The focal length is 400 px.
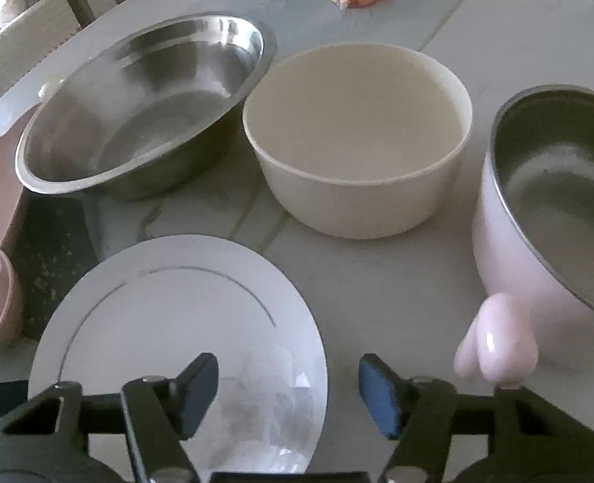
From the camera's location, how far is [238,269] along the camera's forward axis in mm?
190

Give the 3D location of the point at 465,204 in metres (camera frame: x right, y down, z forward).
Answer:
(0.094, -0.022, 0.211)

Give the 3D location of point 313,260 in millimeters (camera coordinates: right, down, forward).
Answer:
(9, 10, 207)

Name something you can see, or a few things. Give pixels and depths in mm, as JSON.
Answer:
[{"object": "table", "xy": [540, 33], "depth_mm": 312}, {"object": "white plate", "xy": [178, 333], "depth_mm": 189}, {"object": "steel bowl", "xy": [148, 101], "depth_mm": 305}]

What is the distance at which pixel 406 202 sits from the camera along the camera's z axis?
18.0 centimetres

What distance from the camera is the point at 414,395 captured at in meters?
0.086

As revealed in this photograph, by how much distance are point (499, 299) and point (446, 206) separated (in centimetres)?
11.3

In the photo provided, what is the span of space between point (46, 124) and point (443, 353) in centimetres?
30.0

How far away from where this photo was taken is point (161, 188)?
9.38 inches

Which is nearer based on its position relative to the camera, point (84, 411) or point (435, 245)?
point (84, 411)

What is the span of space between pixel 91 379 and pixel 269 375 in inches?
3.73

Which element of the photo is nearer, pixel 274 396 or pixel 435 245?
pixel 274 396

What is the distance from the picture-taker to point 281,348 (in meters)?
0.171

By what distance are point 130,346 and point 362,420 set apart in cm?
12.2

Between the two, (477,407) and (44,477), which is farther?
(477,407)

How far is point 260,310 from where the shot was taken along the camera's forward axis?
18.0 centimetres

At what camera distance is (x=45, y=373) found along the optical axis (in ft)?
0.564

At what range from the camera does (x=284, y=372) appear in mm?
167
